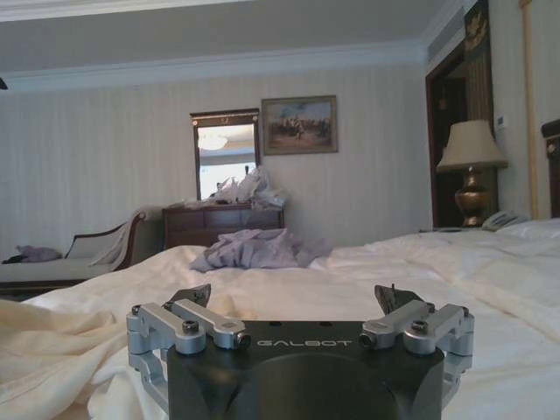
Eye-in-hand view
What depth does the camera see the spot at pixel (319, 118) at? Round it. Say it as you would aloud. Answer: twelve feet
Distance of the spot at pixel (233, 253) from the lens? Round it. Say it as you would aloud. Answer: four feet
Judge whether the spot at pixel (540, 26) lies more than 12 feet away from the camera. Answer yes or no. Answer: no
What's the camera's distance to the spot at pixel (226, 256)? Round it. Say it as you would aloud. Answer: four feet
What is the depth value of the spot at pixel (325, 58)? Round it. Say it as you would aloud. Answer: twelve feet
